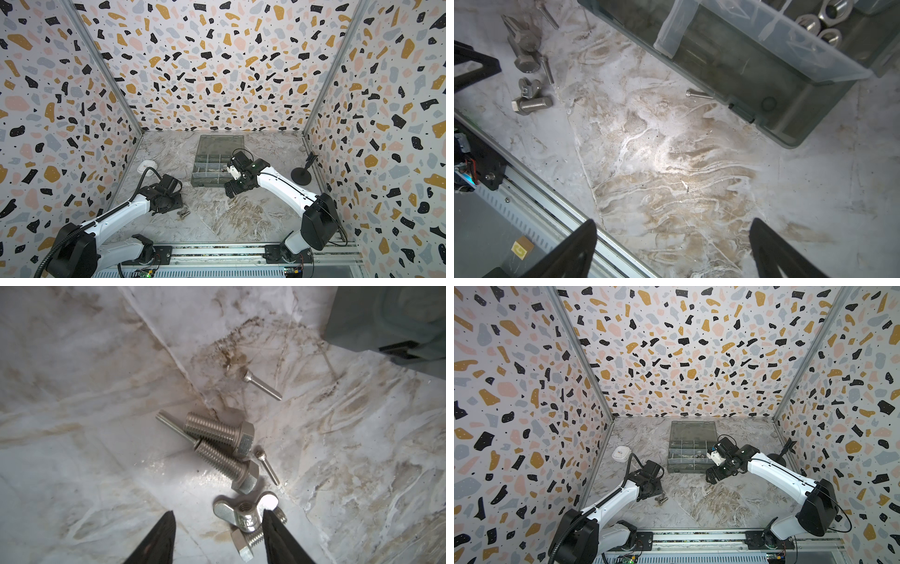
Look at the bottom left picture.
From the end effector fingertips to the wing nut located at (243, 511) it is 2in.
